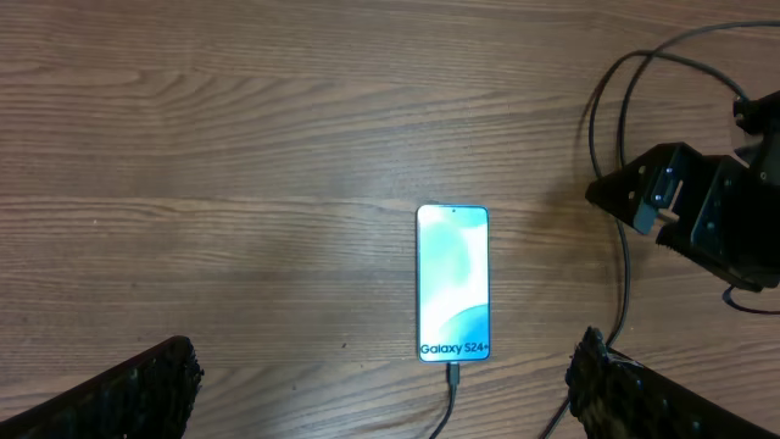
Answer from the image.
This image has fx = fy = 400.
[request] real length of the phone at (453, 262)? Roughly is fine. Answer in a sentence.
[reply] Measured along its longest side, the phone at (453, 262) is about 16 centimeters.
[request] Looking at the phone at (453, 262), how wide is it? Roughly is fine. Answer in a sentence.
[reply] From the image, the width of the phone at (453, 262) is estimated at 7 centimeters.
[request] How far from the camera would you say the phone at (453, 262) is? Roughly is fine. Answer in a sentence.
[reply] From the viewpoint of this photo, the phone at (453, 262) is 40 centimeters away.
